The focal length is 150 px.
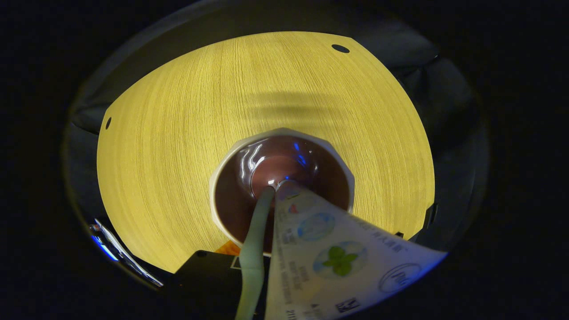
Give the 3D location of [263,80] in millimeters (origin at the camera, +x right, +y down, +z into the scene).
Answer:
(-25, -114, 146)

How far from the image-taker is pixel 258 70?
0.476 feet

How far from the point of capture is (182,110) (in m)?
0.134

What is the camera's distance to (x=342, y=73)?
15.8cm

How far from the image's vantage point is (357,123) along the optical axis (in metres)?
0.159

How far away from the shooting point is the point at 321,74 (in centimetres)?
15.4

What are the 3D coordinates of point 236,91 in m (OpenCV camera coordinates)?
(-0.056, -0.095, 0.143)

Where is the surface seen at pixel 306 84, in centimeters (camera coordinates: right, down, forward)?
(2.9, -11.1, 15.3)

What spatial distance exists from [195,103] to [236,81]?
2.35 inches

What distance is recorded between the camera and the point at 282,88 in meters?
0.149

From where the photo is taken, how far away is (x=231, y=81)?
5.58 inches

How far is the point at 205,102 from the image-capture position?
5.45 inches

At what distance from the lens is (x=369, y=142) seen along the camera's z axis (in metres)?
0.160

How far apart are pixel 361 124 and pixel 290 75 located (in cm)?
11.5

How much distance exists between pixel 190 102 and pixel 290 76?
0.133 metres
